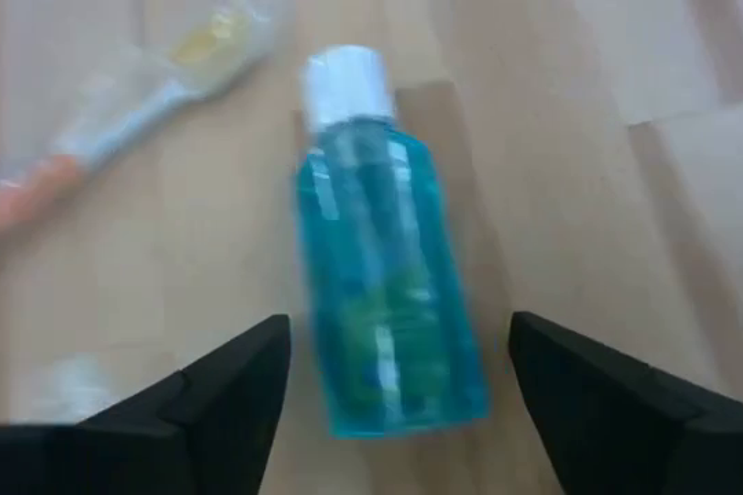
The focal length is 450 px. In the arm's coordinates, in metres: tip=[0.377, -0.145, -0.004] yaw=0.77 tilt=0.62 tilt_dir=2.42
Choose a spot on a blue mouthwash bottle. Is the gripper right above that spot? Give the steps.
Blue mouthwash bottle: at (387, 275)
Where the gripper would land: (405, 329)
Error right in the image ≈ -0.004 m
Error up in the image ≈ 0.010 m
Image right, in the arm's axes = (cos(yaw), sin(yaw)) = (cos(0.77), sin(0.77)) = (0.718, 0.696)
Image up, in the arm's axes = (-sin(yaw), cos(yaw)) = (-0.696, 0.718)
Move = error right · image right + error up · image up = -0.004 · (0.718, 0.696) + 0.010 · (-0.696, 0.718) = (-0.010, 0.004) m
Target = tip + move = (0.377, -0.145) + (-0.010, 0.004) = (0.367, -0.141) m
Distance to move = √((-0.010)² + 0.004²) = 0.011 m
Lined up (within 0.02 m)? 0.011 < 0.02, so yes
